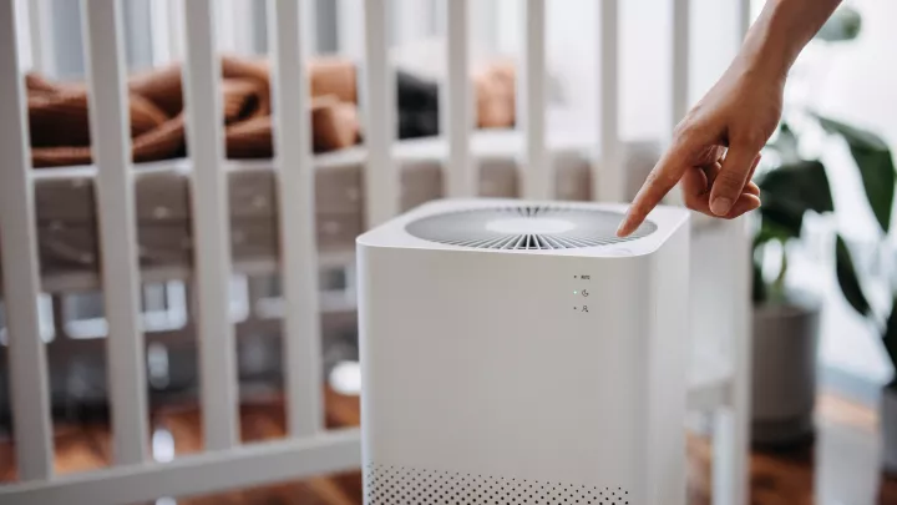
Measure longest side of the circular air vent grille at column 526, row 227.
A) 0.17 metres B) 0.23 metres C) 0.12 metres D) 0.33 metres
B) 0.23 metres
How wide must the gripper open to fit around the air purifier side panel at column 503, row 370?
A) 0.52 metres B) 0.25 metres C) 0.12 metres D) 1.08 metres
B) 0.25 metres
